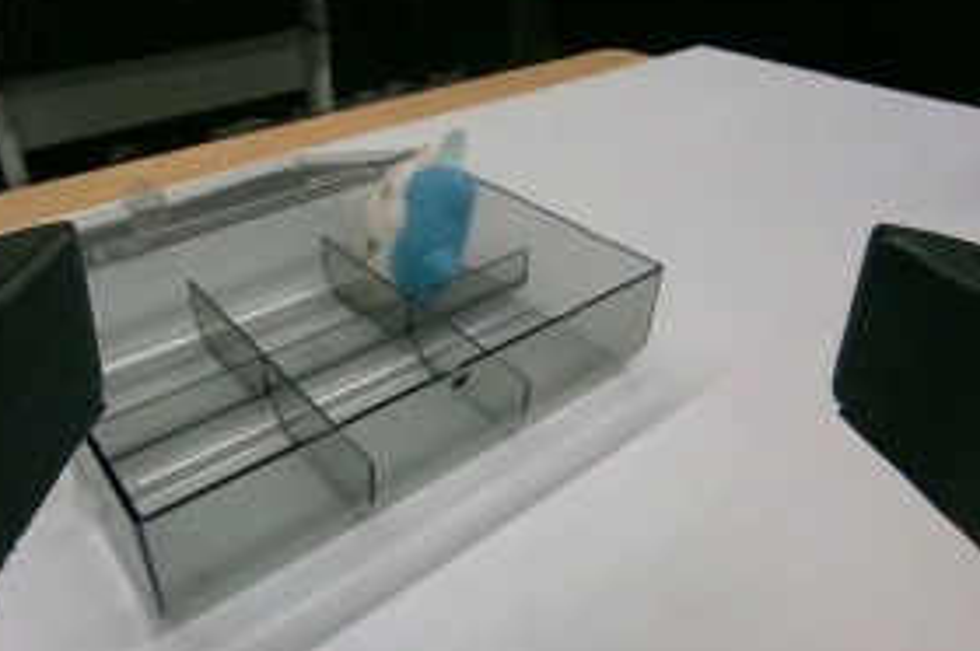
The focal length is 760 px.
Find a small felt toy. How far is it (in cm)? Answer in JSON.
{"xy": [421, 204], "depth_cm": 28.9}
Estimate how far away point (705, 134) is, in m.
0.49
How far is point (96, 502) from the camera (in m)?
0.22
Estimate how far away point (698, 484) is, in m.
0.23
